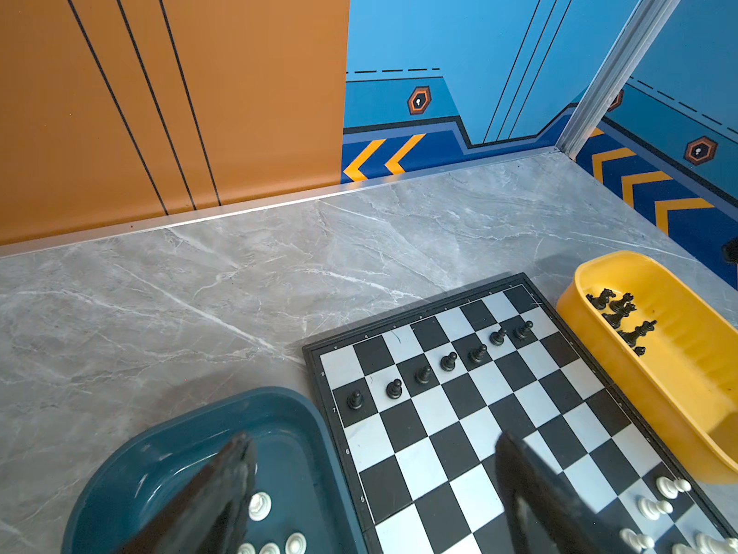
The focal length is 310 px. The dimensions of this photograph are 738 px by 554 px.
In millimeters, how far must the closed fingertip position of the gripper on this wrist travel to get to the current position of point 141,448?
225

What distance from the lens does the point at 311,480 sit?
276 millimetres

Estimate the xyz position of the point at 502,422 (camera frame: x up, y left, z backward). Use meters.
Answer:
(-0.135, -0.134, -0.308)

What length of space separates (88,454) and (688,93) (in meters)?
0.982

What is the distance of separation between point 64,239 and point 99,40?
0.228 metres

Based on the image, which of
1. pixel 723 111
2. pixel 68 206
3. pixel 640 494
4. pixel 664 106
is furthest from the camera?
pixel 664 106

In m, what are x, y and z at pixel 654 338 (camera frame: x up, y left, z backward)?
(-0.078, -0.391, -0.416)

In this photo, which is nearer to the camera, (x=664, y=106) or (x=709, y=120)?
(x=709, y=120)

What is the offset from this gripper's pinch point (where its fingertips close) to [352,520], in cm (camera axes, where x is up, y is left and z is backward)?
(-10.4, 1.3, -11.7)

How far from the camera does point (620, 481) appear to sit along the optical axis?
0.949 feet

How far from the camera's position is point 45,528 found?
0.244m

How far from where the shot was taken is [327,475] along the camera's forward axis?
0.253m

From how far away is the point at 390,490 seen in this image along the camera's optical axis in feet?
0.870

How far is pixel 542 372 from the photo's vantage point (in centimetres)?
34.5

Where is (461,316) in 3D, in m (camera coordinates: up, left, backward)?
(-0.045, -0.113, -0.376)

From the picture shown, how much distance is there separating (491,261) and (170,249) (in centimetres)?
44.7

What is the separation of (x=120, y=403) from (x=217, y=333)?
0.319 ft

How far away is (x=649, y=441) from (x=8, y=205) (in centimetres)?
76.1

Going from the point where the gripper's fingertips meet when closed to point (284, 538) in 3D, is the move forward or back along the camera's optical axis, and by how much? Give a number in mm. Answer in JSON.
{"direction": "forward", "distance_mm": 158}

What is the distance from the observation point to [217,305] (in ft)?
1.215

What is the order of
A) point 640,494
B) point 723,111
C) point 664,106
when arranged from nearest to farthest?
point 640,494, point 723,111, point 664,106

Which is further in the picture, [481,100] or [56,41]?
[481,100]

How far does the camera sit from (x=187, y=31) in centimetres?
33.3

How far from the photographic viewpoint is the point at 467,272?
44.8cm

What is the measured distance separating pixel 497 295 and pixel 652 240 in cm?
38.8

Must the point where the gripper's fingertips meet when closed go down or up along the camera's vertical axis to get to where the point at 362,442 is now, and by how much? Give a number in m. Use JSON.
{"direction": "down", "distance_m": 0.091}
